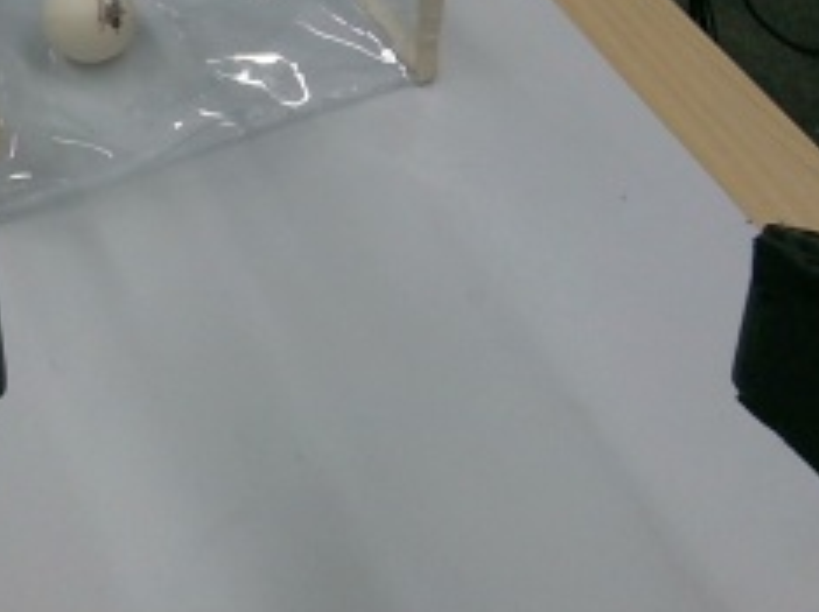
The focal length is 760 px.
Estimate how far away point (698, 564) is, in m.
0.255
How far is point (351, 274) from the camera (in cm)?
29.8
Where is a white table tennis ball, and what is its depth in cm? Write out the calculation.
Position in the image: (89, 19)
Endpoints: (43, 17), (134, 17)
Apparent size = 134 − 43 = 91 px
Real size ≈ 3.8 cm
Distance from the camera = focal length × real size ÷ apparent size = 760 × 3.8 ÷ 91 = 31.7 cm
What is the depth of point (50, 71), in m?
0.331
